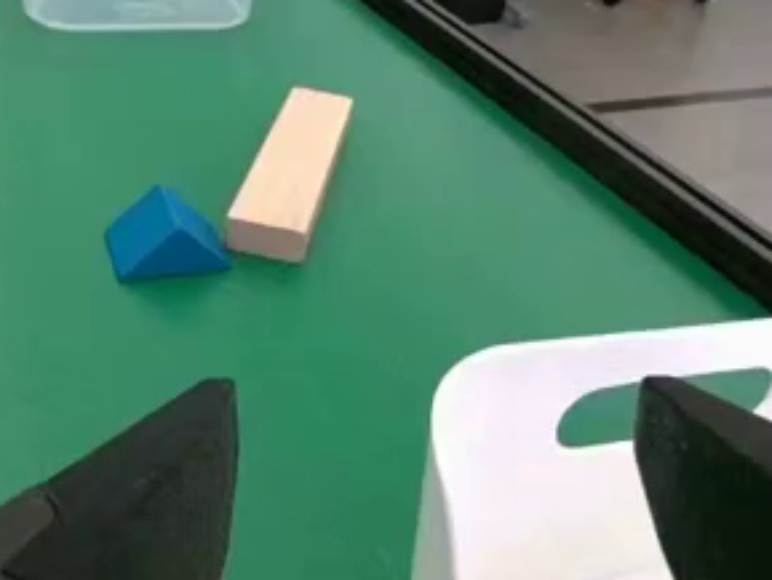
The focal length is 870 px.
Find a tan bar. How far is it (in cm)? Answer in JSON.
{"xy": [292, 172], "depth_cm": 34.0}
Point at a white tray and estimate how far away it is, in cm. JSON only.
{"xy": [556, 554], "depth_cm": 21.1}
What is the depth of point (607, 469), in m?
0.20
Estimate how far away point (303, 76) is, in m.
0.45
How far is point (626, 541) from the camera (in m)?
0.21
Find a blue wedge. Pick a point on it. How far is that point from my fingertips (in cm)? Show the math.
Where the fingertips would meet: at (435, 413), depth ≈ 10.9 cm
Blue wedge: at (164, 236), depth ≈ 28.8 cm
Ahead = object depth − fingertip depth = 28.8 − 10.9 = 17.9 cm
Right of the fingertips ≈ -7.3 cm
Down from the fingertips ≈ -2.8 cm
Distance = √(ahead² + right² + down²) = √(17.9² + (-7.3)² + (-2.8)²) = 19.5 cm
